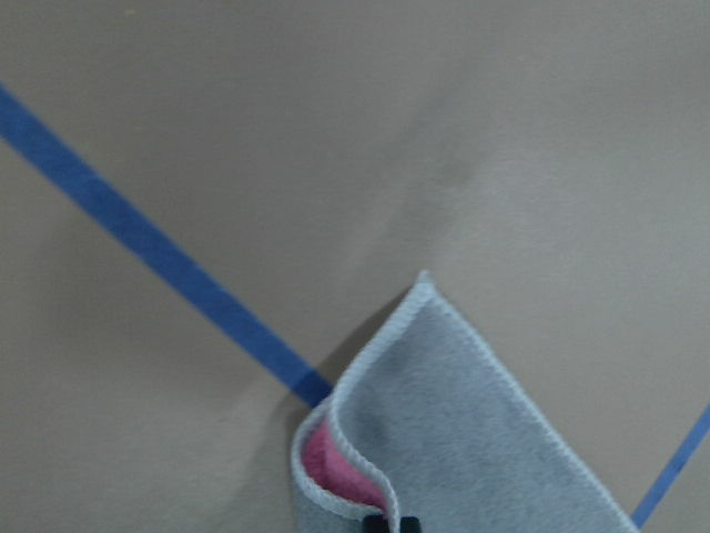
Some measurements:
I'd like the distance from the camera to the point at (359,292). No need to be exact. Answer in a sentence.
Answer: The point at (359,292) sits 19 cm from the camera.
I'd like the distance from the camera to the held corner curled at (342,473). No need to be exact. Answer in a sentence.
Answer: The held corner curled at (342,473) sits 16 cm from the camera.
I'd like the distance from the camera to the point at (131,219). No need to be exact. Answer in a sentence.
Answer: The point at (131,219) sits 16 cm from the camera.
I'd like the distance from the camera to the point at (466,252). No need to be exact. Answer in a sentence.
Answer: The point at (466,252) sits 20 cm from the camera.
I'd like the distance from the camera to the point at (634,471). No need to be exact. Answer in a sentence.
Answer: The point at (634,471) sits 24 cm from the camera.
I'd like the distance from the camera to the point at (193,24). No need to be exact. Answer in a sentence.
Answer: The point at (193,24) sits 16 cm from the camera.
